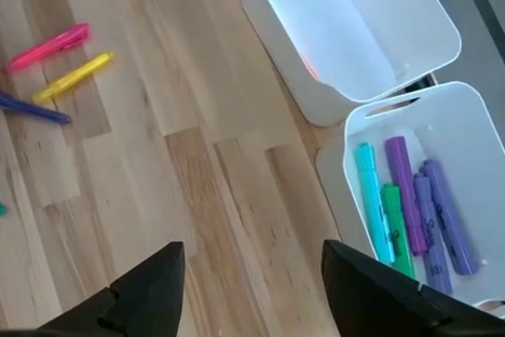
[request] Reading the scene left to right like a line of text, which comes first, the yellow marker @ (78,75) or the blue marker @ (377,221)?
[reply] the yellow marker
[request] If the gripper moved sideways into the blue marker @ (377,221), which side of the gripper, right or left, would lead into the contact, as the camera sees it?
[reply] right
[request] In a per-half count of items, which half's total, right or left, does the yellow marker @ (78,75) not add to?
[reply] right
